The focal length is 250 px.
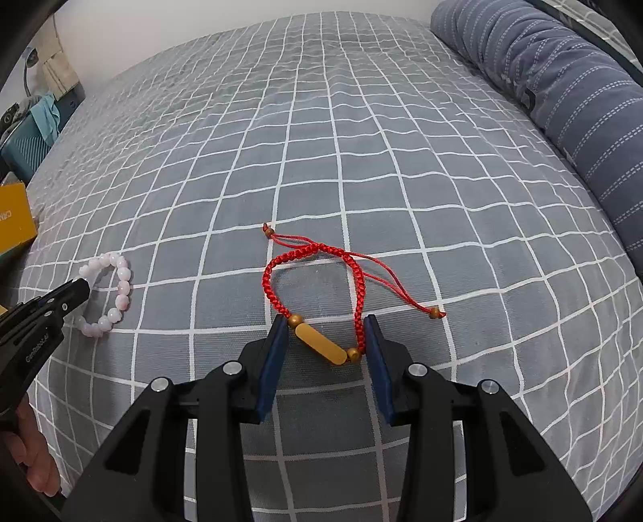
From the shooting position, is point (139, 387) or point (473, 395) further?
point (139, 387)

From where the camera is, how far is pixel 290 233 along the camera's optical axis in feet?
0.540

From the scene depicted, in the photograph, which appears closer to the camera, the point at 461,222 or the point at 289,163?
the point at 461,222

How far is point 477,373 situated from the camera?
4.46 inches

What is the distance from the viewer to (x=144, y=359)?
0.390ft

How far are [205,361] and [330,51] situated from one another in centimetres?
62.3

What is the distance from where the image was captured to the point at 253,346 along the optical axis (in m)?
0.088

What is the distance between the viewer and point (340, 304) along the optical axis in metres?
0.137

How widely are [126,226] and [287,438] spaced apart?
9.03 inches

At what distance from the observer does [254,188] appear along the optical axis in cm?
19.1

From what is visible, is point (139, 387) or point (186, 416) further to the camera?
point (139, 387)

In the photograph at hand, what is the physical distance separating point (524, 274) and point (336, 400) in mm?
152

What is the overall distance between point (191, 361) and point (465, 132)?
13.65 inches

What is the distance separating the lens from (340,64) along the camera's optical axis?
365 mm

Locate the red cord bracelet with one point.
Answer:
[318,289]

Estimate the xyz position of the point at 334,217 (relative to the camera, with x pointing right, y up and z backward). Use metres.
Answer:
(0.004, 0.031, -0.171)

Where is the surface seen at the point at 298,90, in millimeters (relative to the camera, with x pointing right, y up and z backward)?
(-44, 253, -302)

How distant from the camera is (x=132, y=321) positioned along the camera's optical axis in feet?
0.433
